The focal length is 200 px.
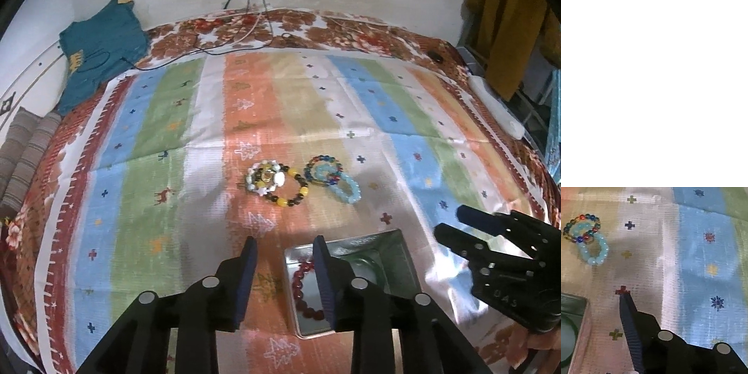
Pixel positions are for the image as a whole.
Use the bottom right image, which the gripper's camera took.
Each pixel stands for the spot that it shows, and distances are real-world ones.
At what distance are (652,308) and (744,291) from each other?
16.1 cm

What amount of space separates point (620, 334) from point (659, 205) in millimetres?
225

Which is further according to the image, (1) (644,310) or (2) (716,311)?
(2) (716,311)

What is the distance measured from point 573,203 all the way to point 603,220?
7.1cm

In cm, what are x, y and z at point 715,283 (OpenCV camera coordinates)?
(9.5, 0.7, 29.9)

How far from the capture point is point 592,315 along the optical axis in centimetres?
24.2

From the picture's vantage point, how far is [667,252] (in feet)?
0.99

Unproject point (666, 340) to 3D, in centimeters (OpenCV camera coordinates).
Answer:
(0.6, 2.5, 8.3)

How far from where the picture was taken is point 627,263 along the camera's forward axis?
0.925ft

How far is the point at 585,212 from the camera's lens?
0.31 meters

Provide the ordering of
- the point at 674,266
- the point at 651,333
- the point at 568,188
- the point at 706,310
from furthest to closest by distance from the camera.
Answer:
1. the point at 568,188
2. the point at 674,266
3. the point at 706,310
4. the point at 651,333

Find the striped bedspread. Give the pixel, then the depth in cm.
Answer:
[702, 234], 33.0 cm

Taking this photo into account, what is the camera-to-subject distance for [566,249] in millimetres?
273

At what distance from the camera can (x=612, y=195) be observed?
33.0 cm

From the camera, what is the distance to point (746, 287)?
309 millimetres

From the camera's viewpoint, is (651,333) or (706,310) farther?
(706,310)

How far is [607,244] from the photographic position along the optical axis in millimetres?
290

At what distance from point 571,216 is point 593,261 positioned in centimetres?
9.9

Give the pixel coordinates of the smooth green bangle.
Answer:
(561, 347)
